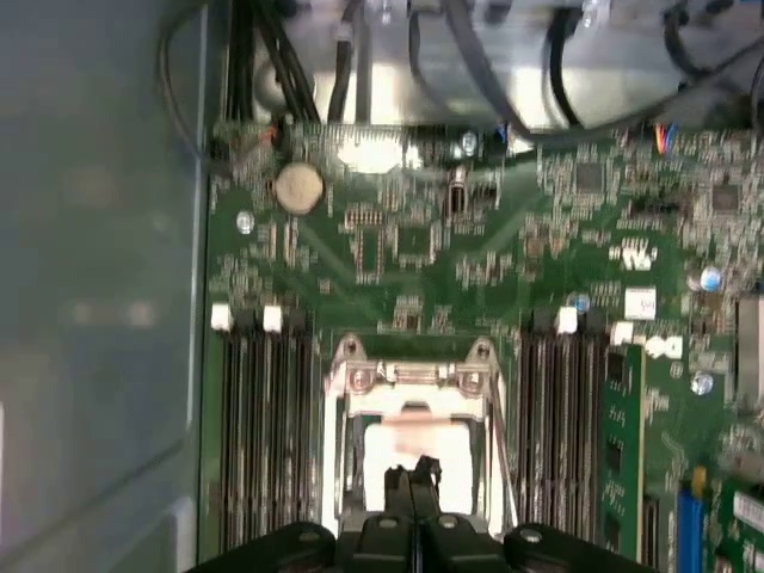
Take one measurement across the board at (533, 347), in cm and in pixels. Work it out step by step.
Actual size ≈ 22.6 cm
Opposite edges: (205, 340), (736, 352)
Apparent size = √((736 − 205)² + (352 − 340)²) = 531 px
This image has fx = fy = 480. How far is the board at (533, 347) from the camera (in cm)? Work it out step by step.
Depth = focal length × actual size ÷ apparent size = 480 × 22.6 ÷ 531 = 20.4 cm
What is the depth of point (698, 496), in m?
0.190
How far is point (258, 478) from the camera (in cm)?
19.9
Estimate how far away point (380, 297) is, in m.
0.202
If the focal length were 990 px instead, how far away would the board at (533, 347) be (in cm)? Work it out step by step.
Depth = focal length × actual size ÷ apparent size = 990 × 22.6 ÷ 531 = 42.1 cm
